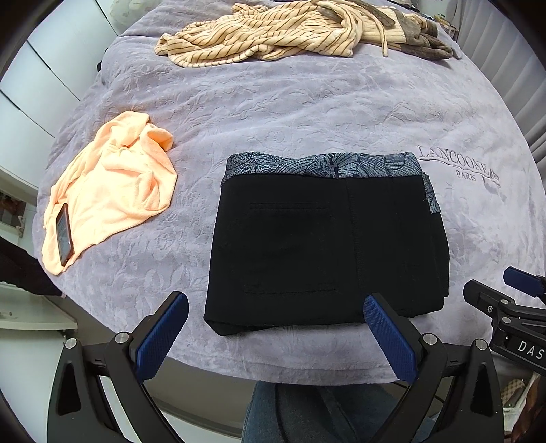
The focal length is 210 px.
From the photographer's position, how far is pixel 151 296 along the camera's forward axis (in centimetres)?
27.7

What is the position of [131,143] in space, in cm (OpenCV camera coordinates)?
(-31.4, -19.1, 35.6)

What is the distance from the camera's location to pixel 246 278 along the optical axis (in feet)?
0.73

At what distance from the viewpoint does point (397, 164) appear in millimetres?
224

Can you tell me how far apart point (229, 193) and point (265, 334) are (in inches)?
7.26

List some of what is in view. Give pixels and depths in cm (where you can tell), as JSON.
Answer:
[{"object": "lilac bed cover", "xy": [307, 109], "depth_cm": 34.4}, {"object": "peach garment", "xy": [113, 184], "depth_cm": 31.9}, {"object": "phone", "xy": [64, 235]}]

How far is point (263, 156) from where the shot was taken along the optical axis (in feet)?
0.84

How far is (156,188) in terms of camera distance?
0.31 metres

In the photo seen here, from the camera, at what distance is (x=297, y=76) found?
0.37 m

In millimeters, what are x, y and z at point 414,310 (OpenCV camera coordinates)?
(155, 89, 184)

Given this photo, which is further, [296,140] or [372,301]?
[296,140]

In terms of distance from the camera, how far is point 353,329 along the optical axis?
9.18 inches

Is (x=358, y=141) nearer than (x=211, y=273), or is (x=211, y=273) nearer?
(x=211, y=273)

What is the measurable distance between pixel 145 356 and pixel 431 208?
318 millimetres

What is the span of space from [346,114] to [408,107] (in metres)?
0.15

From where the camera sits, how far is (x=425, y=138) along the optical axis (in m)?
0.30

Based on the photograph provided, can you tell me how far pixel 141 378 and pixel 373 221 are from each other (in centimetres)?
24.5

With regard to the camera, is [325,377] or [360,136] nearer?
[325,377]
